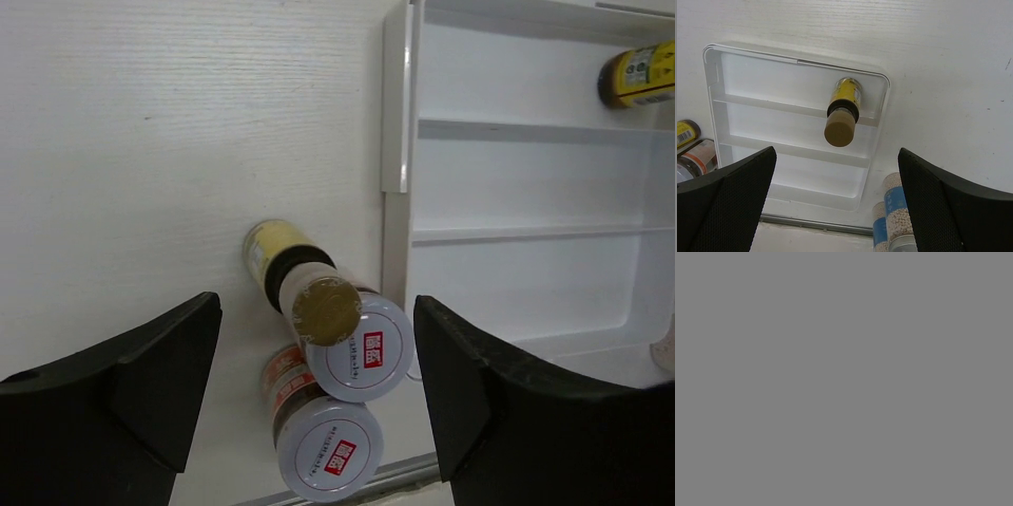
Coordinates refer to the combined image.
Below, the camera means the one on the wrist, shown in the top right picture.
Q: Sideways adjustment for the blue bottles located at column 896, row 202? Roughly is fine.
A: Looks like 3 inches to the right.
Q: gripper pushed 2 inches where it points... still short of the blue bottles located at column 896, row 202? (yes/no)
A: no
